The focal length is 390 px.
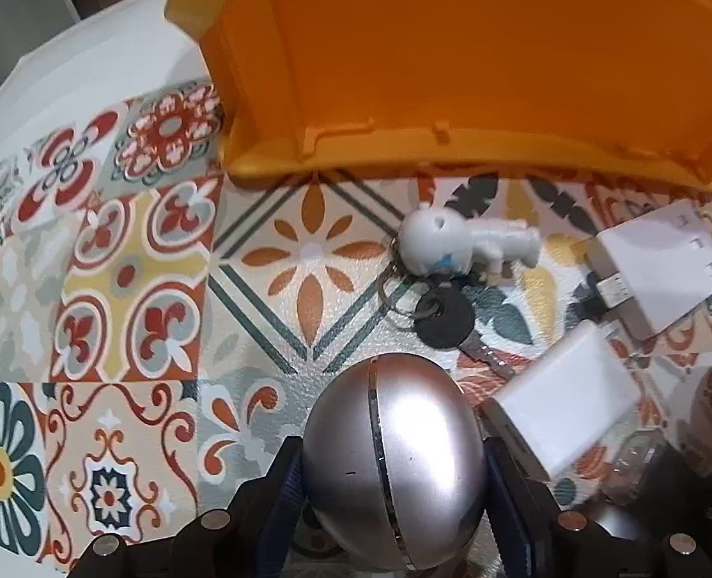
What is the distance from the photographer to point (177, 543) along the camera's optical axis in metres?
0.061

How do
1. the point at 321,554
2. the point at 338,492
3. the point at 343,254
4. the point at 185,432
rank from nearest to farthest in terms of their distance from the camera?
the point at 338,492, the point at 321,554, the point at 185,432, the point at 343,254

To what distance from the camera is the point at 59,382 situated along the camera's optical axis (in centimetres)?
14.6

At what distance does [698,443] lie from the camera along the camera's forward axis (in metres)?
0.114

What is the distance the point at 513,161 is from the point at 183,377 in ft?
0.540

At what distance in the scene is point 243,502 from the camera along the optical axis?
3.12 inches

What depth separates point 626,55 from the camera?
4.14 inches

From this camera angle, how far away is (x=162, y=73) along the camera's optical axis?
23.6cm

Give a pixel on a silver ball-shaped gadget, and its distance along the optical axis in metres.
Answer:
(395, 463), 0.087 metres

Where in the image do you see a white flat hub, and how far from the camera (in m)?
[663, 265], 0.131 m

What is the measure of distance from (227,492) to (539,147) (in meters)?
0.194

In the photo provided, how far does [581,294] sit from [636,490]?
83mm

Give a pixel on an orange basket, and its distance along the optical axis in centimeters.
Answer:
[494,35], 11.1 centimeters

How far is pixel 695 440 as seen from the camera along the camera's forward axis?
11.4 cm

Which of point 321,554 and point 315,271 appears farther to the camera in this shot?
point 315,271

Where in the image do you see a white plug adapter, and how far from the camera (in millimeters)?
(571, 405), 107 millimeters

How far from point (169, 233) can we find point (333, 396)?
120mm

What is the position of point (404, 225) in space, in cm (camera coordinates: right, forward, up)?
(1.7, 13.7, 2.2)

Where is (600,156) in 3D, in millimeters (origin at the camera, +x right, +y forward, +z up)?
(115, 157, 69)

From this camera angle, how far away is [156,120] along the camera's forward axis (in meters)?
0.210

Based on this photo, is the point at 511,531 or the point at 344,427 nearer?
the point at 511,531
